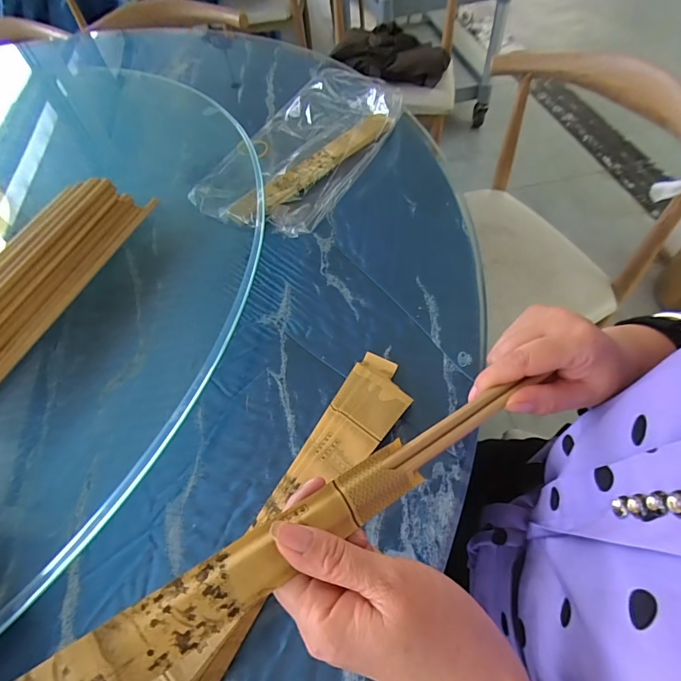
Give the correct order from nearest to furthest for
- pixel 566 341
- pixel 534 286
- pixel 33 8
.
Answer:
pixel 566 341
pixel 534 286
pixel 33 8

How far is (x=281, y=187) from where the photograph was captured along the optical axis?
484mm

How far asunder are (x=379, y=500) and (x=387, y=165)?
1.522 feet

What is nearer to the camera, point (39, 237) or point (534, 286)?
point (39, 237)

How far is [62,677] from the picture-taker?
162mm

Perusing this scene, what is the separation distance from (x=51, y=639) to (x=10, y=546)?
0.07 metres

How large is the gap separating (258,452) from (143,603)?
0.15 meters

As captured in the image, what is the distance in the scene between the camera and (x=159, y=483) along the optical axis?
1.044 feet

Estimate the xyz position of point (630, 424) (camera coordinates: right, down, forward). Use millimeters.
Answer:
(169, 49, 236)

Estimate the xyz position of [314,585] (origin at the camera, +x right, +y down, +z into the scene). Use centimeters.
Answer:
(-1.2, 11.4, 18.8)

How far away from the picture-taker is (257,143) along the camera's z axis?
570 millimetres

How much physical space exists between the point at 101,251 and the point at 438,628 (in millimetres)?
429

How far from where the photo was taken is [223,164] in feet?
1.74

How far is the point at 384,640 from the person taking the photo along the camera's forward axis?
170mm

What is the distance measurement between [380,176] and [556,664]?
1.660 ft

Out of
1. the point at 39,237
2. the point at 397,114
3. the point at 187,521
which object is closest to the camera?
the point at 187,521

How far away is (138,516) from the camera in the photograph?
0.31 metres

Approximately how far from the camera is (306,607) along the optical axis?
182 mm

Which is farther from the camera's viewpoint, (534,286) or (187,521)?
(534,286)

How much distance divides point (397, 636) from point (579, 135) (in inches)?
83.93

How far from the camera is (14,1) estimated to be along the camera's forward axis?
163.1cm

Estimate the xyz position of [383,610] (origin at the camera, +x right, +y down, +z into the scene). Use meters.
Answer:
(0.019, 0.117, 0.175)

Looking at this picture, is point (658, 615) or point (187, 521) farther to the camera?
point (187, 521)
